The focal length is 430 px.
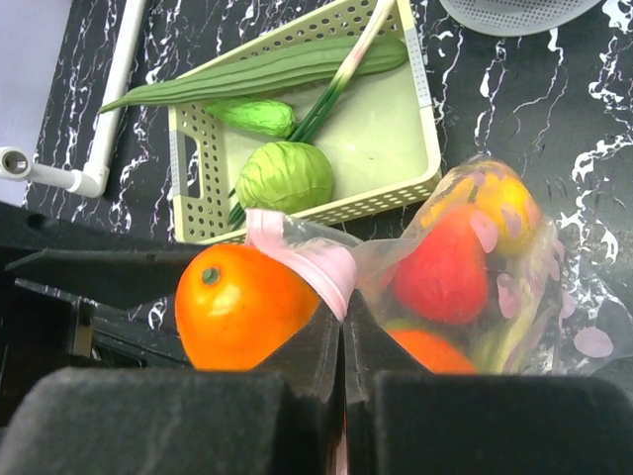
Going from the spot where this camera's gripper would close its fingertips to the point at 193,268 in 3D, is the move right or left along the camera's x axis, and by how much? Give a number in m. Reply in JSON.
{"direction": "left", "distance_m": 0.053}

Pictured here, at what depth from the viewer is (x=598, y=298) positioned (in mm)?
348

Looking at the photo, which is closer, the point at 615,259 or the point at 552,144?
the point at 615,259

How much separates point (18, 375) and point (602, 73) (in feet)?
1.554

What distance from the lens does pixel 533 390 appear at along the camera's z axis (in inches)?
1.27

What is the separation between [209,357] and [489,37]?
43.3 cm

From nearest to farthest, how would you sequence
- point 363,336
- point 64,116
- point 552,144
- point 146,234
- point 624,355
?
point 363,336
point 624,355
point 552,144
point 146,234
point 64,116

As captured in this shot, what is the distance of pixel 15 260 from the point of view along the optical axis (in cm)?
16.8

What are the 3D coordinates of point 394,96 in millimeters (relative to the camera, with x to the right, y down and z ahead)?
(86, -154, 466)

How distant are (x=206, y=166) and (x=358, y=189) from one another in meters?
0.196

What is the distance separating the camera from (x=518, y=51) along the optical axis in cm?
41.3

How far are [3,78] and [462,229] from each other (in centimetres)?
85.7

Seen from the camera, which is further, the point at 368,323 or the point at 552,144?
the point at 552,144

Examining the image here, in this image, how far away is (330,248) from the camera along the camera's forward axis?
0.137 metres

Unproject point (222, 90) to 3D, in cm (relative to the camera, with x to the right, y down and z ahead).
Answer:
(-10.4, -16.4, 48.7)

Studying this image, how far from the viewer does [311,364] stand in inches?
3.29

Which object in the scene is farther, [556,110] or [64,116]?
[64,116]

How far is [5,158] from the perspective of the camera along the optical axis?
0.535 m

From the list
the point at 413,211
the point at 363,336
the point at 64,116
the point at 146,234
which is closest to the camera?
the point at 363,336

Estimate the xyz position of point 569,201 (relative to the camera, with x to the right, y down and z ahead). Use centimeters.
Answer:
(23.0, -3.3, 37.2)

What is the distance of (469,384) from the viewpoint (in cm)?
3.3

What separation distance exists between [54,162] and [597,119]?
2.620 ft

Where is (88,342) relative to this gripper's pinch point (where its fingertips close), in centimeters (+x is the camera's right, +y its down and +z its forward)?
(-11.6, 2.9, 5.9)

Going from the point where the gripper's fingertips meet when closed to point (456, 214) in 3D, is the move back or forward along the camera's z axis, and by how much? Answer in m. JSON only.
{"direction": "forward", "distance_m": 0.080}

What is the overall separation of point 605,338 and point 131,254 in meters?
0.367

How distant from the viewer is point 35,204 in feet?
2.518

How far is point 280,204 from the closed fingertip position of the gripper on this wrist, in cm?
28.0
